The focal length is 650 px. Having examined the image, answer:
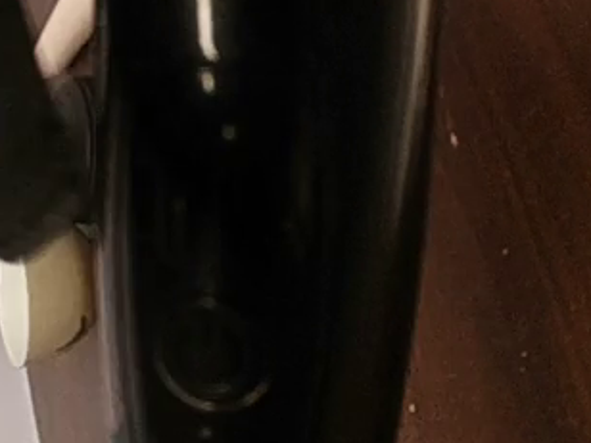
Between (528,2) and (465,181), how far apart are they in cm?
5.5

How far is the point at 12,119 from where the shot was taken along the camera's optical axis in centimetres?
7.4

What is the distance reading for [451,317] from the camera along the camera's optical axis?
0.638 feet

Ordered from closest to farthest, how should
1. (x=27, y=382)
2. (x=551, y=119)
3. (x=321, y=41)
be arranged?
(x=321, y=41)
(x=551, y=119)
(x=27, y=382)

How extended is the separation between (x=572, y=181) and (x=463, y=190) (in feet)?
0.124

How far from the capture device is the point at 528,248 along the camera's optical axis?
0.562ft

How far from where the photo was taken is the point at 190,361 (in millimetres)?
55

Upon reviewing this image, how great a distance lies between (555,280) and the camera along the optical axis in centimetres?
16.4

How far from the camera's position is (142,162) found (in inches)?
2.05

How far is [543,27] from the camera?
0.162 metres

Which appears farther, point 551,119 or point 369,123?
point 551,119

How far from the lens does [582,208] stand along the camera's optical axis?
157mm

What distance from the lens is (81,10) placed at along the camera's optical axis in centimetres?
38.2

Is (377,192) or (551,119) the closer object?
(377,192)

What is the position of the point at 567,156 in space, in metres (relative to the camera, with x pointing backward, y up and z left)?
(-0.160, 0.017, -0.072)

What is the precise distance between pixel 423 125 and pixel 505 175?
130mm

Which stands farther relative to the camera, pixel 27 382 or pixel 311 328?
pixel 27 382

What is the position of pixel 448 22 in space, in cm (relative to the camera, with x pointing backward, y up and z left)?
(-18.9, 6.1, -4.8)

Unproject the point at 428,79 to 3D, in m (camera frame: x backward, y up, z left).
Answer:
(-0.055, 0.012, -0.012)

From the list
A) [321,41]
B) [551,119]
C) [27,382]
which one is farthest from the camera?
[27,382]

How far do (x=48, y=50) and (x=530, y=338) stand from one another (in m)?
0.407

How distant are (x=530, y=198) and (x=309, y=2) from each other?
0.139 meters
